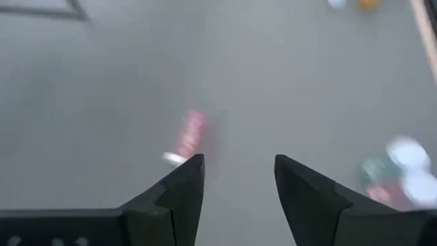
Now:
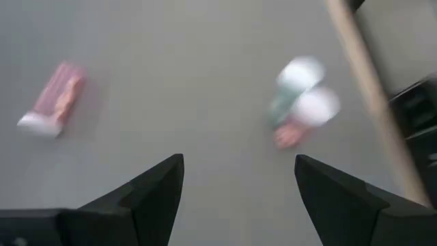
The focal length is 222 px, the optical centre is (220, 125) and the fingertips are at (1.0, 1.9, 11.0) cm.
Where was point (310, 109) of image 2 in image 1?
[415, 194]
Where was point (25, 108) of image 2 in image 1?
[166, 146]
